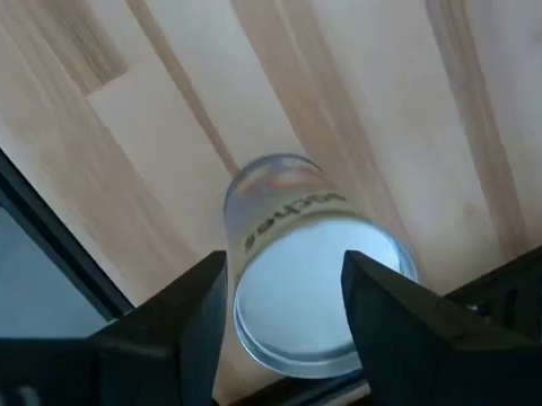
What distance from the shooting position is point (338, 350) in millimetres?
138

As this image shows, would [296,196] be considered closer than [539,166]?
Yes

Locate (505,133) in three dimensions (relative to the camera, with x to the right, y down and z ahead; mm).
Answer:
(140, -42, 227)

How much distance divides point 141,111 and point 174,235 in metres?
0.074

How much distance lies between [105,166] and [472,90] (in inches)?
8.31

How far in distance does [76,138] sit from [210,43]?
87 mm

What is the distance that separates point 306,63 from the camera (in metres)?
0.197

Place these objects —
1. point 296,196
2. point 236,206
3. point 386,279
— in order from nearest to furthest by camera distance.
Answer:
point 386,279 < point 296,196 < point 236,206

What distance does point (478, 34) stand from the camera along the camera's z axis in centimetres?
20.5

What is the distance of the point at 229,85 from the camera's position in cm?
19.5

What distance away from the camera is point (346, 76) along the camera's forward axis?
0.202 metres

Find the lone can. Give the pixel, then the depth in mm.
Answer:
(305, 268), 125 mm

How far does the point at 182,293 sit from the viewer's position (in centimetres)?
7.4

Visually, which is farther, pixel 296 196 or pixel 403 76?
pixel 403 76

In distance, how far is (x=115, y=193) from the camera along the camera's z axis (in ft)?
0.672

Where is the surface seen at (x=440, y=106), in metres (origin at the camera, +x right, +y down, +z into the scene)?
(0.097, -0.055, 0.216)

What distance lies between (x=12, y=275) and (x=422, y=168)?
275 mm

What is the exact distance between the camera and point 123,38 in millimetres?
180
